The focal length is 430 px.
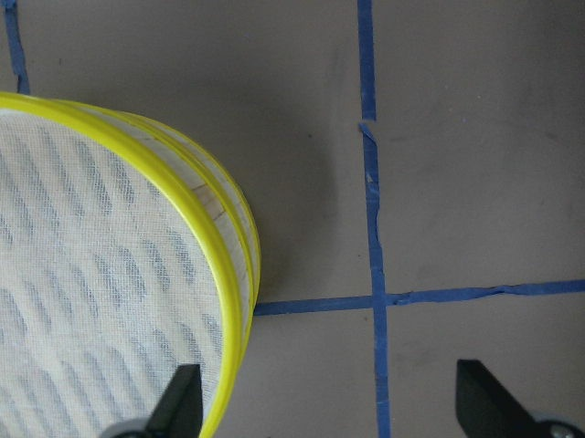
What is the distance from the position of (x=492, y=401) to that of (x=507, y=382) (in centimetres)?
25.5

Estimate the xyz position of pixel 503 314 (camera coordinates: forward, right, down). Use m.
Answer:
(0.324, 0.159, 0.073)

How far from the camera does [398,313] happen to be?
0.324m

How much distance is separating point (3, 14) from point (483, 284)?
15.44 inches

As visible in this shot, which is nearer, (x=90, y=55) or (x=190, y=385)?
(x=190, y=385)

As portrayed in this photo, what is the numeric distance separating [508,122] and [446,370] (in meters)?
0.193

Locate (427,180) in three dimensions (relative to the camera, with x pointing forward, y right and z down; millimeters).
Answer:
(307, 96, -28)

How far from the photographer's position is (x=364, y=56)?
11.53 inches

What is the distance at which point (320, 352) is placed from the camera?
1.080 feet

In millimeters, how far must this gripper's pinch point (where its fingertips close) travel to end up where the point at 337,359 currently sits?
179

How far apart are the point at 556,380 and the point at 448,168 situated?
19.2 centimetres

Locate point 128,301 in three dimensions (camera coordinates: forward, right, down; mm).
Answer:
(228, -89, 44)

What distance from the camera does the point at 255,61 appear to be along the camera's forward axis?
29.3 cm

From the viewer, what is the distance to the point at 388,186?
308 mm

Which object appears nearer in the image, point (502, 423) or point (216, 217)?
point (502, 423)

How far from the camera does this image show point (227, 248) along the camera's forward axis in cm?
20.6

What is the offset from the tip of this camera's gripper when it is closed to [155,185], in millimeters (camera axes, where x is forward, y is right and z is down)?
(31, -74, -73)

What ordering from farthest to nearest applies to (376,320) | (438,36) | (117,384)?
1. (376,320)
2. (438,36)
3. (117,384)

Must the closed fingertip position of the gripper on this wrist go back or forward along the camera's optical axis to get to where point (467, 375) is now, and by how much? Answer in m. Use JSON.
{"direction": "back", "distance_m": 0.024}

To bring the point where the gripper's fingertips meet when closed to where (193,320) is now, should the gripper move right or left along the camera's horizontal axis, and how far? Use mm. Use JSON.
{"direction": "left", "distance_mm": 66}

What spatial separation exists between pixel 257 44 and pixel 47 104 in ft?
0.492

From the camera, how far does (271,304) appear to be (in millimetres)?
323

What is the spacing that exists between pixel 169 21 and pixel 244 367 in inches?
10.16

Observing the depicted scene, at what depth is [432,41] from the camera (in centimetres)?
29.1

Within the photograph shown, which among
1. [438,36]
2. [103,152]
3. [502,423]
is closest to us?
[502,423]

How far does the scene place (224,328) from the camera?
0.202 m
